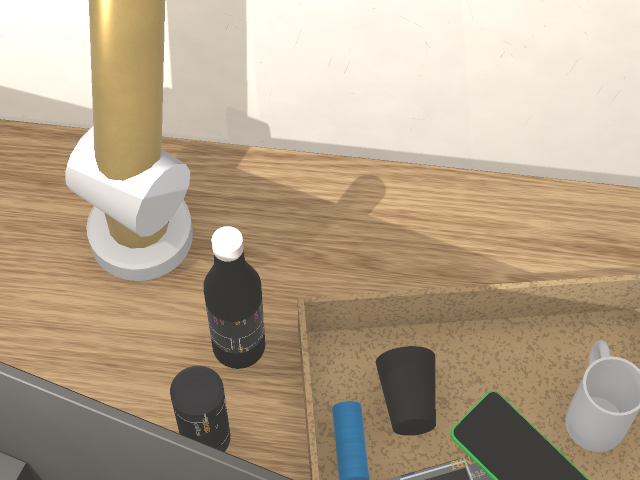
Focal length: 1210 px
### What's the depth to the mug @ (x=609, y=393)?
~132 cm

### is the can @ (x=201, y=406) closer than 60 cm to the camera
no

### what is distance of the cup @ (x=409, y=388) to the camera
~128 cm

